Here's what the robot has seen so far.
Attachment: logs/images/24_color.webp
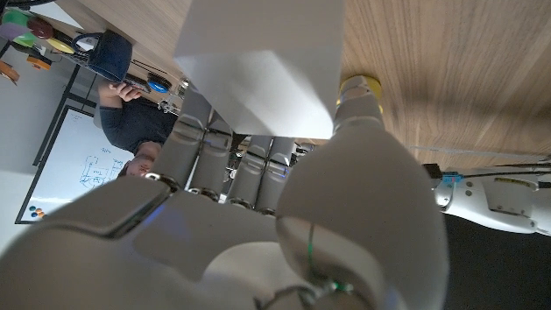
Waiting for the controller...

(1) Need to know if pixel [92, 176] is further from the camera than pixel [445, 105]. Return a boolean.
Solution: true
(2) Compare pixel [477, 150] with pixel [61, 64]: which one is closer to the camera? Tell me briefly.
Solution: Pixel [477, 150], by the look of it.
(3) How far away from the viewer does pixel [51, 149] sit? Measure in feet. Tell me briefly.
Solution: About 4.3ft from the camera.
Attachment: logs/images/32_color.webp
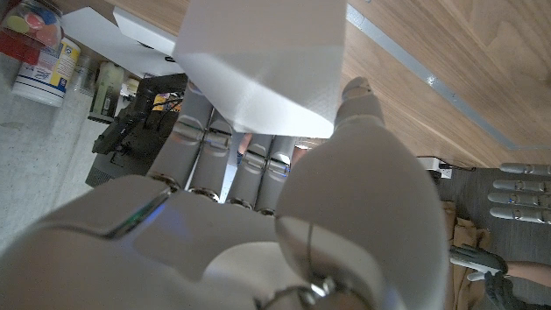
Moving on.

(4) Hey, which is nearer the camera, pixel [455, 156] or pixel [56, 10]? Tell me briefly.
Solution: It looks like pixel [56, 10] is nearer.
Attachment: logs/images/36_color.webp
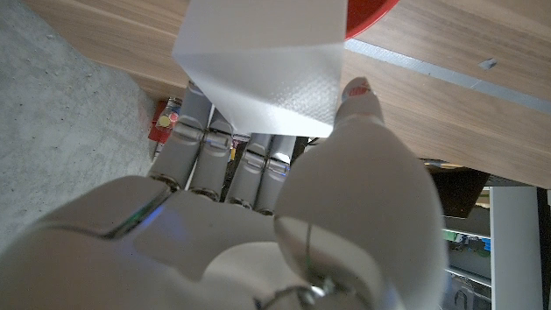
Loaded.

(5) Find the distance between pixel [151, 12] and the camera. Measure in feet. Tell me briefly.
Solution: It's about 0.9ft away.
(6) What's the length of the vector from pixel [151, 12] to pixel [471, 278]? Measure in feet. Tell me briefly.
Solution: roughly 7.8ft
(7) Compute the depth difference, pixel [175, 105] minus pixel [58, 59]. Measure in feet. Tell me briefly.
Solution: Looks like 1.0ft.
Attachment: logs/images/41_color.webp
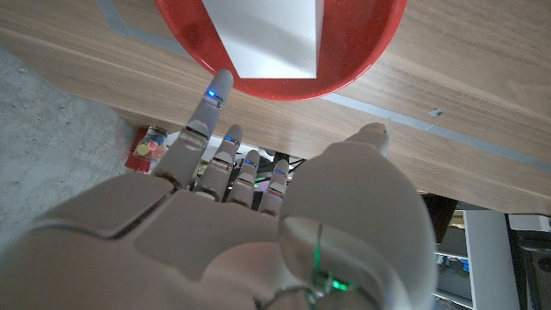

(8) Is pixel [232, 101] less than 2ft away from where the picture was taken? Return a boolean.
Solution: true
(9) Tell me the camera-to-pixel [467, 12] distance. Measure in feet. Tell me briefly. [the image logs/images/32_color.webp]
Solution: About 0.8ft.
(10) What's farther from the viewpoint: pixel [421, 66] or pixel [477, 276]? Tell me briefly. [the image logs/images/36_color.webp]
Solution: Pixel [477, 276] is further.
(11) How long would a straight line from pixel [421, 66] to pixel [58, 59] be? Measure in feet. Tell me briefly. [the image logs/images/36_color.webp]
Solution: 2.1ft
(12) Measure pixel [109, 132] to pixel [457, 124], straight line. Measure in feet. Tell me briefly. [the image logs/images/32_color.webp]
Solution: Straight line: 3.2ft.
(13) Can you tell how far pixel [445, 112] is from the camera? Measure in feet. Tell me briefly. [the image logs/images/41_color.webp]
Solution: Looks like 0.9ft.
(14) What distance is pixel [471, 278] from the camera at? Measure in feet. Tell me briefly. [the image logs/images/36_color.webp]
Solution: 5.0ft or so.
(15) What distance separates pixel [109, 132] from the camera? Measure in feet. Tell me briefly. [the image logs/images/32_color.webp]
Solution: Approximately 2.0ft.
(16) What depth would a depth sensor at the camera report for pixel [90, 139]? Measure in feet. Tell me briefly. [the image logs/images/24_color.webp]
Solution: Somewhere near 4.8ft.
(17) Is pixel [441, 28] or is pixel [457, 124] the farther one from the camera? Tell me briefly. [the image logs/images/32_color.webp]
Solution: Probably pixel [457, 124].
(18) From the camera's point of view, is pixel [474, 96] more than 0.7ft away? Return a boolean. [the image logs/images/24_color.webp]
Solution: true
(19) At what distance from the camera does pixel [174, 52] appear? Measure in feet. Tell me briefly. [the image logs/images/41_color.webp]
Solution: Maybe 0.8ft.
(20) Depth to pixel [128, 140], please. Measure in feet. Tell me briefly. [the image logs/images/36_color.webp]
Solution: 2.1ft or so.
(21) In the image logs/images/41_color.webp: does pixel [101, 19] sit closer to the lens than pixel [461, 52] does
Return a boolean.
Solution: false
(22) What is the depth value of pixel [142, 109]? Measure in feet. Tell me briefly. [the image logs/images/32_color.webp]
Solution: Estimated at 1.9ft.
